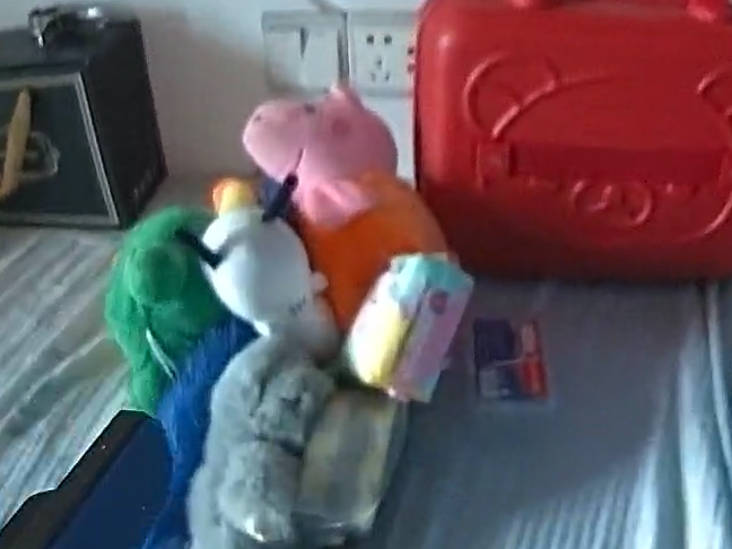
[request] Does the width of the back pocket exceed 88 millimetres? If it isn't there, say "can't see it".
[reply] can't see it
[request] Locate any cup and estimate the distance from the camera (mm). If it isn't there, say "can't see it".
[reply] can't see it
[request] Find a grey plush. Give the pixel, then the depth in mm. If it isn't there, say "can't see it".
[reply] (259, 493), 331 millimetres
